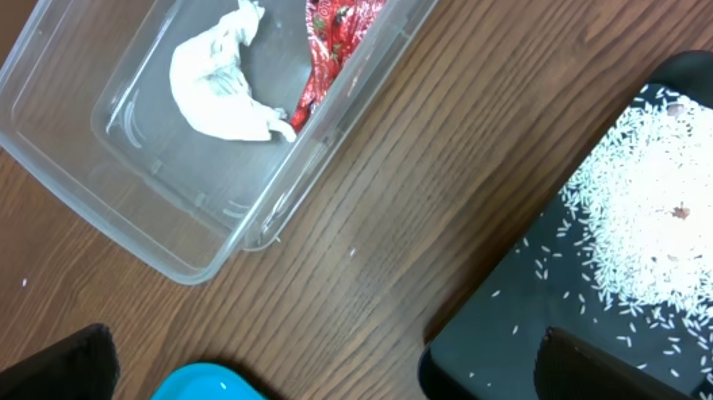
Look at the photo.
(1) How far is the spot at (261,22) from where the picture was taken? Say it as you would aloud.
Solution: Thirty-three centimetres.
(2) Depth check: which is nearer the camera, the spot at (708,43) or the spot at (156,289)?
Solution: The spot at (708,43).
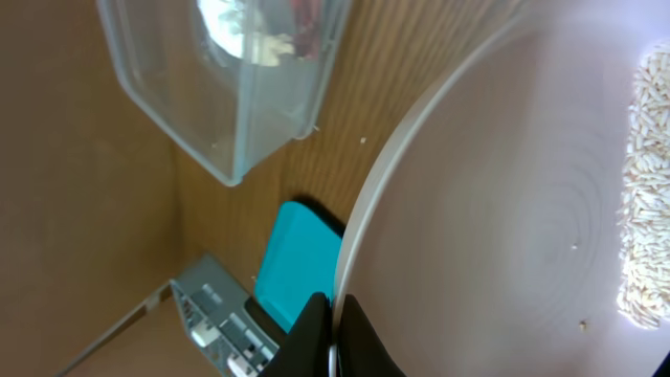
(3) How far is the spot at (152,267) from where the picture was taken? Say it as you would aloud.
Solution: Ninety-four centimetres.
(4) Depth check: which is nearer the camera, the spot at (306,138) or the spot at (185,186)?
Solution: The spot at (306,138).
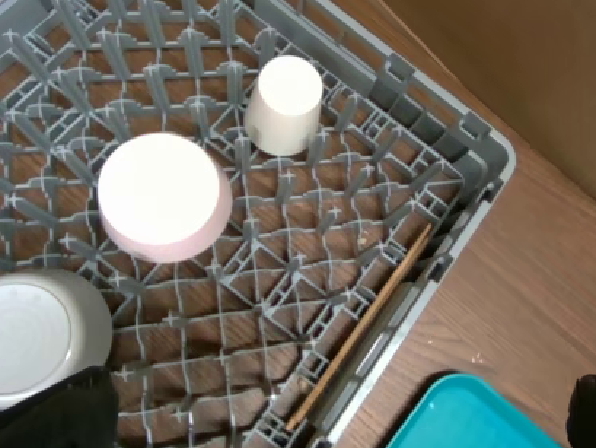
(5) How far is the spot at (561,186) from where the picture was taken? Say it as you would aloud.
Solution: Fifty-seven centimetres.
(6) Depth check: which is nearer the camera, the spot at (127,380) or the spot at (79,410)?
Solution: The spot at (79,410).
